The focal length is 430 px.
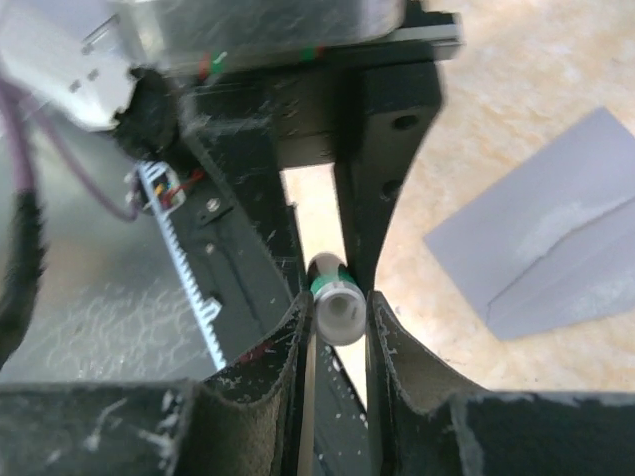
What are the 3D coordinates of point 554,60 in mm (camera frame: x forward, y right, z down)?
(431, 248, -186)

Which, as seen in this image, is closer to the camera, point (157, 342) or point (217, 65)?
point (217, 65)

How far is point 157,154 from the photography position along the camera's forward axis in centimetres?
50.1

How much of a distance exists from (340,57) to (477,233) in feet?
1.161

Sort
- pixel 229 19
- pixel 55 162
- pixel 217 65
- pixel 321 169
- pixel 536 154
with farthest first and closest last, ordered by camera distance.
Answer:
1. pixel 55 162
2. pixel 321 169
3. pixel 536 154
4. pixel 217 65
5. pixel 229 19

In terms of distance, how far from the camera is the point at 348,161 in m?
0.150

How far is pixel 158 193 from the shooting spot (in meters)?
0.587

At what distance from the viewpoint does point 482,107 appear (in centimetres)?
45.0

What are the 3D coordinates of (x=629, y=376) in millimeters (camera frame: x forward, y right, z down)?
(350, 271, 121)

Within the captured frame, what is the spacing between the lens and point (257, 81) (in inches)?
4.34

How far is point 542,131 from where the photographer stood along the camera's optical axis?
421mm

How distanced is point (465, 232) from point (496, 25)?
0.238 meters

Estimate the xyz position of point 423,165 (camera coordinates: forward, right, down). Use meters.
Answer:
(0.462, 0.116, -0.079)

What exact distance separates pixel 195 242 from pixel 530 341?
1.291ft

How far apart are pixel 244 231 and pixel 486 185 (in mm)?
280

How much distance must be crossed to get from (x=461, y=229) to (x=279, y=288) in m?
0.209

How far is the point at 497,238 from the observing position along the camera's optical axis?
41.6 cm

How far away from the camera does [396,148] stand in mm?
127

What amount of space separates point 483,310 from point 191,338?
330 mm

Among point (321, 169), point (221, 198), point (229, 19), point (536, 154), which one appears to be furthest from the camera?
point (221, 198)

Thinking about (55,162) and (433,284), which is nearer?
(433,284)

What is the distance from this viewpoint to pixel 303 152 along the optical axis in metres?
0.162
